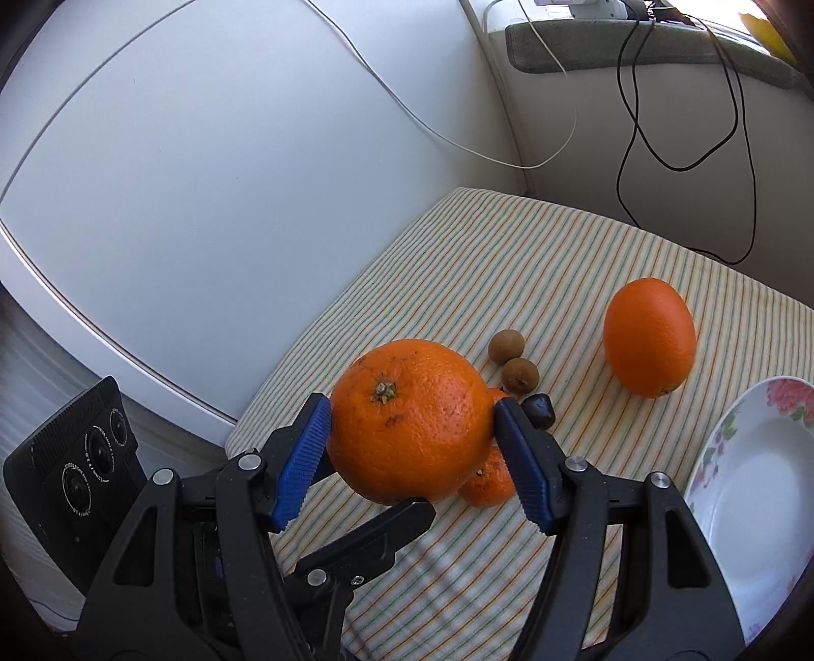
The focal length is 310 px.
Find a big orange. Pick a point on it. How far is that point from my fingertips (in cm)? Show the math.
Where the fingertips would meet: pixel (411, 409), depth ≈ 12.9 cm
Big orange: pixel (412, 419), depth ≈ 9.8 cm
Ahead = object depth − fingertip depth = 9.8 − 12.9 = -3.1 cm
Right of the fingertips ≈ 0.0 cm
Down from the fingertips ≈ -0.6 cm
Total distance = √(ahead² + right² + down²) = √((-3.1)² + 0.0² + (-0.6)²) = 3.2 cm
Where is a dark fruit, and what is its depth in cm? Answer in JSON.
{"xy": [540, 409], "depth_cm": 17.6}
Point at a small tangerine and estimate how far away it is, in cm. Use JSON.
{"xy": [488, 480], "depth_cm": 15.1}
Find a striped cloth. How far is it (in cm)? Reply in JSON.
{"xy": [509, 264], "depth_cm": 27.6}
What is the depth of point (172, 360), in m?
0.26
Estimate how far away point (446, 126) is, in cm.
36.3
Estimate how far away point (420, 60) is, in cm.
29.5
